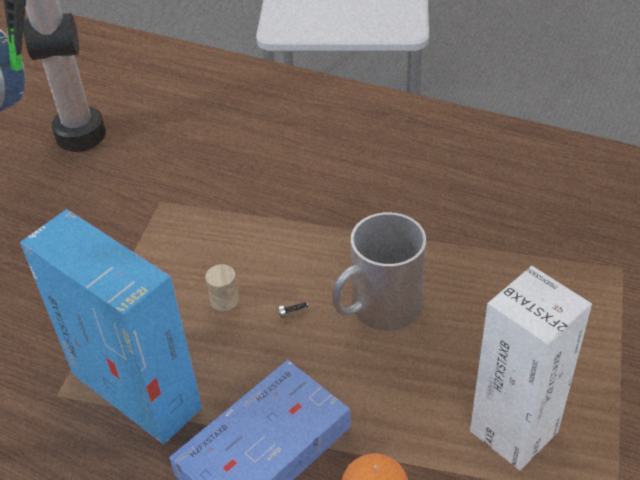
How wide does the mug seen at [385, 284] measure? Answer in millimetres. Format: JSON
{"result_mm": 89}

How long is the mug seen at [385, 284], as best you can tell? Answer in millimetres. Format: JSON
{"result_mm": 136}

